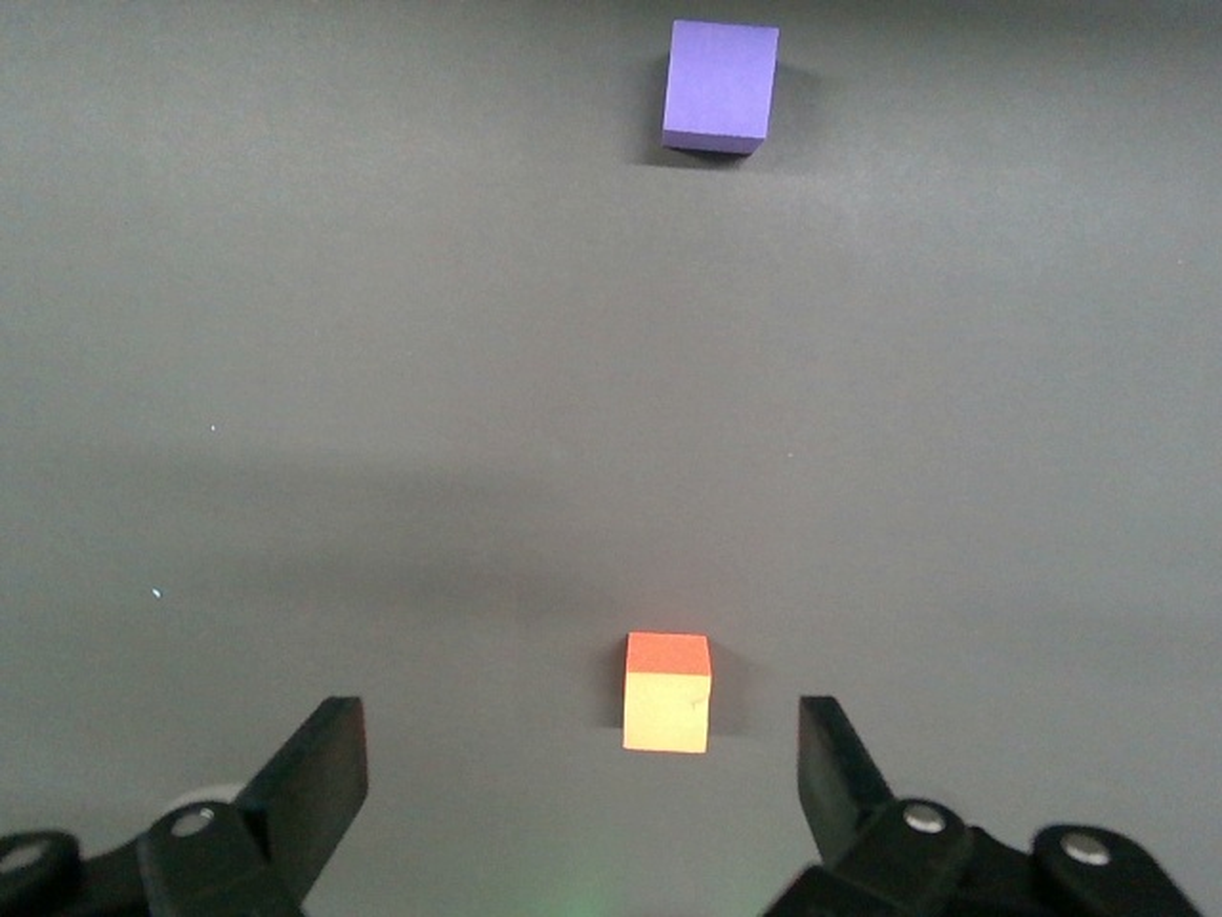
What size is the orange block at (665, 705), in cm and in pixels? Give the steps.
Physical span ≈ 8.5 cm
Endpoints: (663, 751), (670, 632)
Span in the image = √((670 − 663)² + (751 − 632)²) = 119 px
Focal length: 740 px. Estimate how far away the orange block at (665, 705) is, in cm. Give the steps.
Distance = focal length × physical span ÷ span in the image = 740 × 8.5 ÷ 119 = 52.9 cm
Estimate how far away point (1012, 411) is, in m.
0.516
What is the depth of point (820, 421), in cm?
52.5
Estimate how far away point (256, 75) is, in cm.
49.0
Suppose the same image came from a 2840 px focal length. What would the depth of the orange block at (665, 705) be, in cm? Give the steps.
Distance = focal length × physical span ÷ span in the image = 2840 × 8.5 ÷ 119 = 202.9 cm
